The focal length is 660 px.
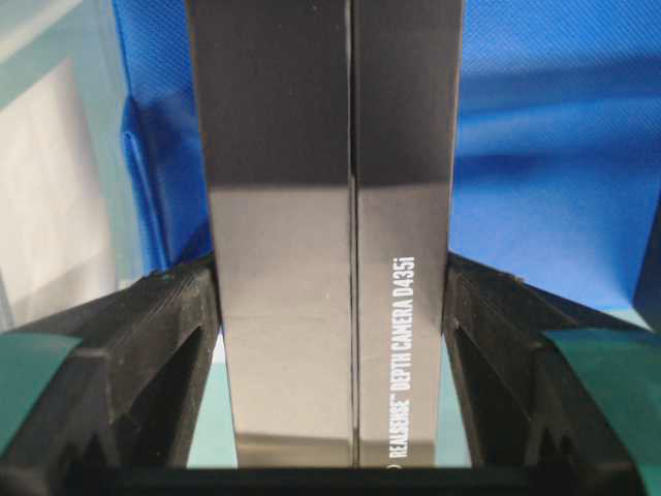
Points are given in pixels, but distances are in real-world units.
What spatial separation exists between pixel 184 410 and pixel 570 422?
80mm

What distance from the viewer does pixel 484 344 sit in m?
0.123

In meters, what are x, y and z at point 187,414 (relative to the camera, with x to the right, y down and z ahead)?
(-0.028, 0.037, 0.140)

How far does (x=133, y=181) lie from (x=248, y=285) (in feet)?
0.227

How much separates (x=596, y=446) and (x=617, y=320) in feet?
0.091

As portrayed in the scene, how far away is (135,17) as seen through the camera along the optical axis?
0.183 meters

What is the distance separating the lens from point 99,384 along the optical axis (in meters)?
0.097

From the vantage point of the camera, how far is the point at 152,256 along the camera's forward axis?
0.687 ft

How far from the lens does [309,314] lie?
146 millimetres

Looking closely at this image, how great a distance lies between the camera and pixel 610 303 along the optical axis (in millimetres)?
267

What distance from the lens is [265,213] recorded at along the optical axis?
13.6 cm

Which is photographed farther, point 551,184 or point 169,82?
point 551,184

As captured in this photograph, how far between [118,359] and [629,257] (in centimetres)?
21.6

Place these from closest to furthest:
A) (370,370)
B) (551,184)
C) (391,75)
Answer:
(391,75), (370,370), (551,184)

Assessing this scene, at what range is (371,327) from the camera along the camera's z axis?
14.7cm

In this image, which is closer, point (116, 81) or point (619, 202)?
point (116, 81)

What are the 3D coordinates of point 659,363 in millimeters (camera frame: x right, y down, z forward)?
(47, 17, 91)

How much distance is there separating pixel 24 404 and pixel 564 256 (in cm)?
21.4

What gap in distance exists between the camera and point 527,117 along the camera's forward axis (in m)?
0.221

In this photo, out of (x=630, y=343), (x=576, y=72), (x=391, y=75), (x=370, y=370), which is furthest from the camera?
(x=576, y=72)

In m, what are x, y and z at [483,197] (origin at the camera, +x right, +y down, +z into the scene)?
(0.060, -0.016, 0.238)

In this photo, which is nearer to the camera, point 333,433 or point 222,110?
point 222,110
